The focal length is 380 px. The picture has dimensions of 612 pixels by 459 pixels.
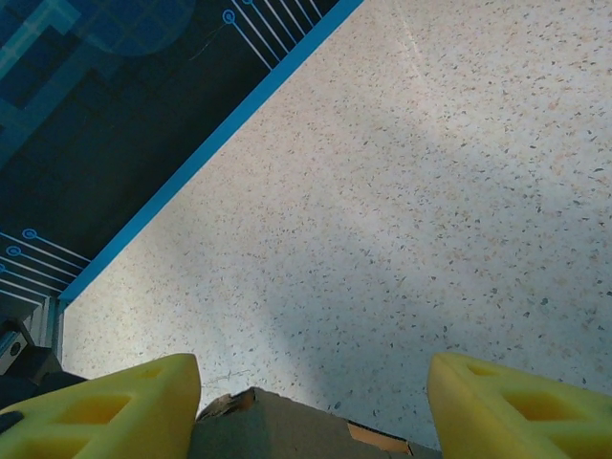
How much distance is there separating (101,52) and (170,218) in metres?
0.227

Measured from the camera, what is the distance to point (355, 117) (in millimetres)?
390

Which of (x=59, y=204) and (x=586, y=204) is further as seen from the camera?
(x=59, y=204)

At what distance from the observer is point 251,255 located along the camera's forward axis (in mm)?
373

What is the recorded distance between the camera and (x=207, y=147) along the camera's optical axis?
57.0cm

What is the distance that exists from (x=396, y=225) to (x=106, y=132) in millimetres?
443

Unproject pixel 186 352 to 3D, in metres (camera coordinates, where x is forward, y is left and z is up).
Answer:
(0.356, 0.115, -0.114)

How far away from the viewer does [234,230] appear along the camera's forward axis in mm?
410

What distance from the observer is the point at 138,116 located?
53.1 cm

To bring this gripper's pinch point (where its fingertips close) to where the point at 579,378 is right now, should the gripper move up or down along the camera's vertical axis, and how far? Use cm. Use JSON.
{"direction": "down", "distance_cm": 3.7}

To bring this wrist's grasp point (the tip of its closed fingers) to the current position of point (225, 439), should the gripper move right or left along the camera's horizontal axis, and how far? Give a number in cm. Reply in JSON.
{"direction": "left", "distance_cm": 1.9}

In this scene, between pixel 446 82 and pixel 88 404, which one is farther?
pixel 446 82

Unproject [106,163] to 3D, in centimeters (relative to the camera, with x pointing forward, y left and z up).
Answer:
(54.5, 29.5, 10.3)

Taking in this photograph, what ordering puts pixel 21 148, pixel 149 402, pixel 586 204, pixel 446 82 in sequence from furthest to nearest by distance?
pixel 21 148 → pixel 446 82 → pixel 586 204 → pixel 149 402

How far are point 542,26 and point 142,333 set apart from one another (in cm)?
48.5

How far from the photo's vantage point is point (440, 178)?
29.1cm

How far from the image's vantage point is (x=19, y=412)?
6.4 cm

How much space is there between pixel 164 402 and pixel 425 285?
21.1cm

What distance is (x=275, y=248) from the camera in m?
0.358

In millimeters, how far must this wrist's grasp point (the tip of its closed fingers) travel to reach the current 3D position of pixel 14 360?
150

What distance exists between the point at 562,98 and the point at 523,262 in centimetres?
13.2

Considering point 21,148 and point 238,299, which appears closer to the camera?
point 238,299

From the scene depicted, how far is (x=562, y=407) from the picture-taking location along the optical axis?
2.61 inches

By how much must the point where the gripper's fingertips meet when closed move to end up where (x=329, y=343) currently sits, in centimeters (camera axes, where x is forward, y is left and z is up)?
(18.1, -1.5, -4.6)

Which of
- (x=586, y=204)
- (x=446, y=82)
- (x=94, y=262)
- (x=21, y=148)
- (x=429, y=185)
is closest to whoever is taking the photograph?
(x=586, y=204)

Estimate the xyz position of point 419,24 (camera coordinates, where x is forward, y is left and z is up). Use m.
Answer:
(0.409, -0.123, 0.231)

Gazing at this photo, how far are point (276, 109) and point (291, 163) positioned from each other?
0.119 metres
